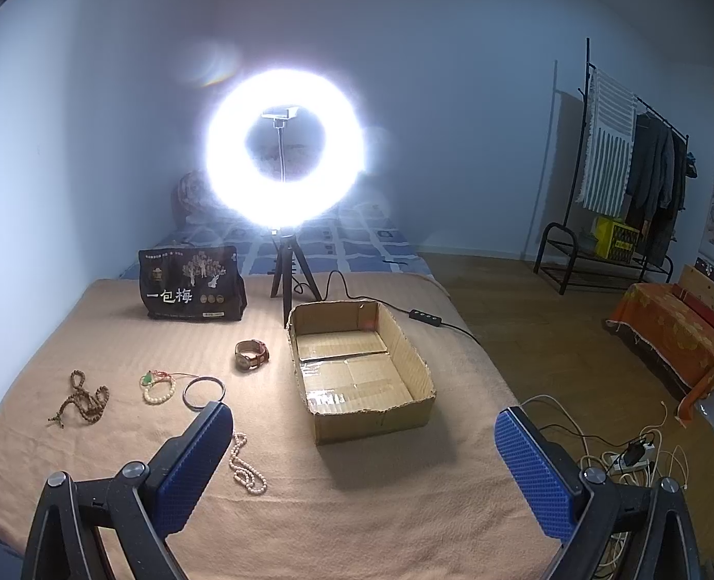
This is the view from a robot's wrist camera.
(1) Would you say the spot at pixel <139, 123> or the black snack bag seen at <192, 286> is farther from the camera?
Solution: the spot at pixel <139, 123>
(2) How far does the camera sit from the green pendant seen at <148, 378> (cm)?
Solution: approximately 43.7 centimeters
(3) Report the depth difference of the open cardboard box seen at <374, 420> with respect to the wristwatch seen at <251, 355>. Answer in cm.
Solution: approximately -16.1 centimeters
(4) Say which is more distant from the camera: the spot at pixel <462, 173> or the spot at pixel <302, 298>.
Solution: the spot at pixel <462, 173>
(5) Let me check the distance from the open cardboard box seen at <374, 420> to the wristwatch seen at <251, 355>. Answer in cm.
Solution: approximately 26.6 centimeters
